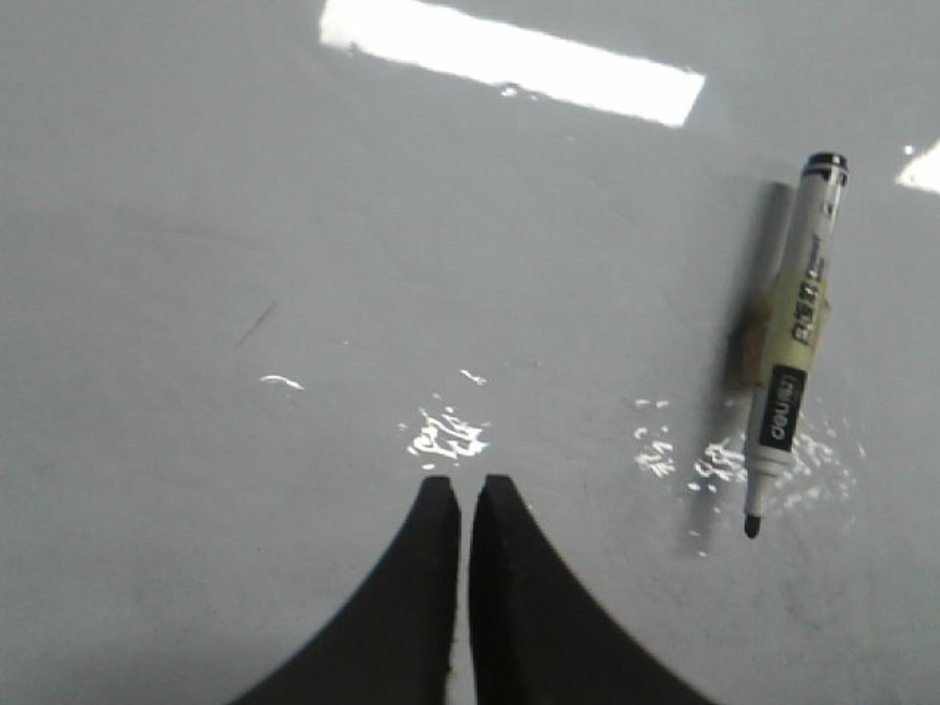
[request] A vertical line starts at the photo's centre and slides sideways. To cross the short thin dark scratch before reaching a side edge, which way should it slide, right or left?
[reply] Left
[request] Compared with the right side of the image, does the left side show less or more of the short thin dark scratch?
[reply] More
